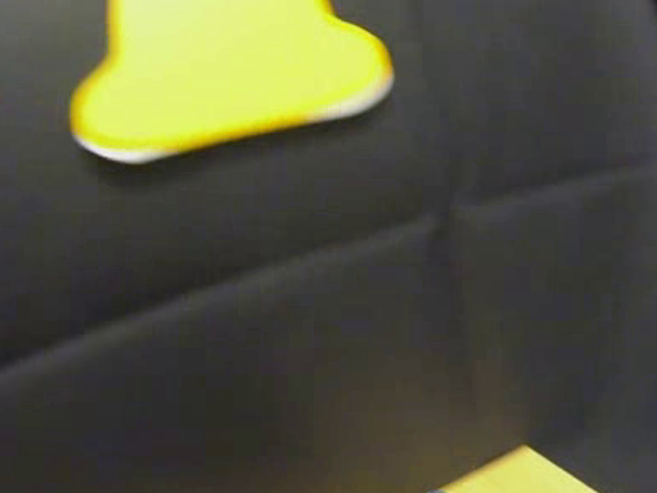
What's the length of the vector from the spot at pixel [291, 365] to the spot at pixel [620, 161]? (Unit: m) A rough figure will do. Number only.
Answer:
0.31
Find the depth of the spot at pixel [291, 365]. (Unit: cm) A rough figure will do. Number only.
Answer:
31
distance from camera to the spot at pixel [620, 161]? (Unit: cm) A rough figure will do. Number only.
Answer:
38
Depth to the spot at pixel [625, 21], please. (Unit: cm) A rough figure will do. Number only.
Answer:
38
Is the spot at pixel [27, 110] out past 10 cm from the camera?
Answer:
yep
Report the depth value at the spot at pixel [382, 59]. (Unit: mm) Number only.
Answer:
307
